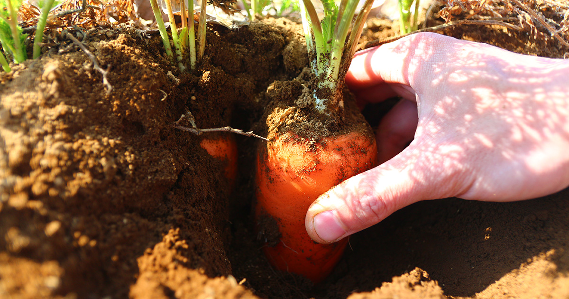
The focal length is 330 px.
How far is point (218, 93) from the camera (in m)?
0.16
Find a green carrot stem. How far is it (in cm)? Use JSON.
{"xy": [308, 37], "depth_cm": 16.0}
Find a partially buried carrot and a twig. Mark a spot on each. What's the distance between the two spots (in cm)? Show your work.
Partially buried carrot: at (299, 188), depth ≈ 15.5 cm
Twig: at (444, 26), depth ≈ 17.6 cm
Difference across the image ≈ 11.4 cm
Depth difference = 17.6 - 15.5 = 2.1 cm
Total distance = √(difference across the image² + depth difference²) = √(11.4² + 2.1²) = 11.6 cm
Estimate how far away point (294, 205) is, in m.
0.16
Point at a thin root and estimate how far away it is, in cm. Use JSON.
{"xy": [219, 130], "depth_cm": 14.0}
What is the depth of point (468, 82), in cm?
13.3
